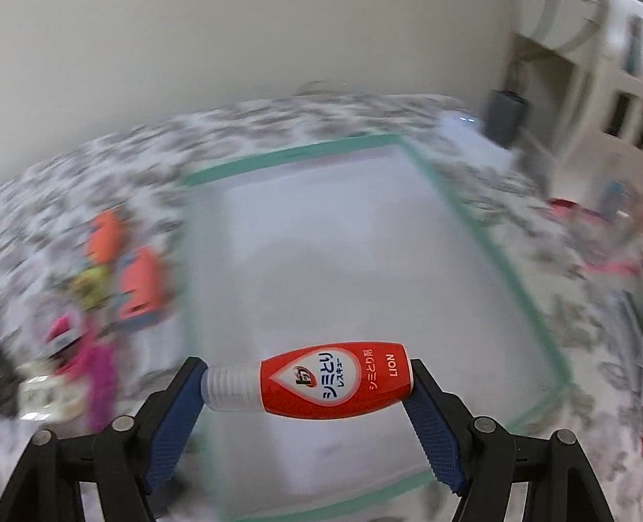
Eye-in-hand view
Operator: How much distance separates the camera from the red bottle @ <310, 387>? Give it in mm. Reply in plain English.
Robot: Seen from the camera, the red bottle @ <310, 387> lies at a depth of 96 mm.
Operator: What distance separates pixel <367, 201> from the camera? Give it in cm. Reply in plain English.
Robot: In camera coordinates, pixel <367, 201> has a depth of 28.8 cm.
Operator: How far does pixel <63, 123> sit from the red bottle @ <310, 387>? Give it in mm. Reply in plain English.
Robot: The 3D distance between the red bottle @ <310, 387> and pixel <63, 123> comes to 688 mm.
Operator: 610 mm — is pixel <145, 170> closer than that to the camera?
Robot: Yes.
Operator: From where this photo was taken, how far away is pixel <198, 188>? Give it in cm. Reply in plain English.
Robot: The depth of pixel <198, 188> is 28.9 cm.
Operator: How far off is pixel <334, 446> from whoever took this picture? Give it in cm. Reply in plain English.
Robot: From the viewpoint of this photo, pixel <334, 446> is 16.2 cm away.
